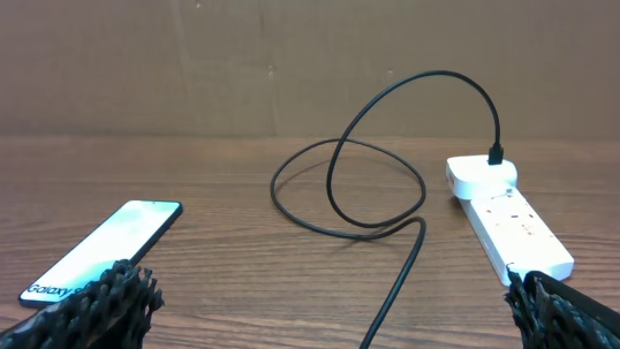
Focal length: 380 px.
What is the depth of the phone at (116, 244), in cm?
36.8
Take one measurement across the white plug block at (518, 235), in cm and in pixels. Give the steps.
Physical size: about 6.3 cm
Opposite edges: (486, 252), (543, 223)
Apparent size = sqrt((543 - 486)^2 + (252 - 223)^2) = 64 px
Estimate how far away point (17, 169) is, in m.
0.571
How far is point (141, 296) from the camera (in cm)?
8.9
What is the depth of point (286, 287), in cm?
33.5
